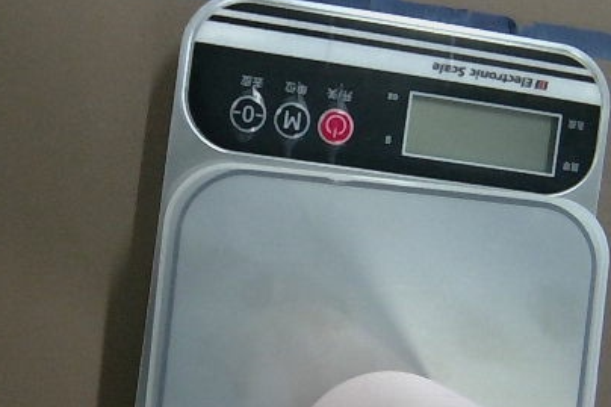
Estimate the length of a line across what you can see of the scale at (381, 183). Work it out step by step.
Physical size ≈ 14.4 cm
Edge pixels: (155, 275), (600, 332)
Size in pixels = √((600 - 155)² + (332 - 275)²) = 449 px
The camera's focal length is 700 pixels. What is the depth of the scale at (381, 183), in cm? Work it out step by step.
Depth = focal length × physical size / size in pixels = 700 × 14.4 / 449 = 22.4 cm
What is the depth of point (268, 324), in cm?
21.5
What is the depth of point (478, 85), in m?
0.24
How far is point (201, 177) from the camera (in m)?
0.21
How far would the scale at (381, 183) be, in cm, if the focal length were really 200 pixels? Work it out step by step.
Depth = focal length × physical size / size in pixels = 200 × 14.4 / 449 = 6.4 cm
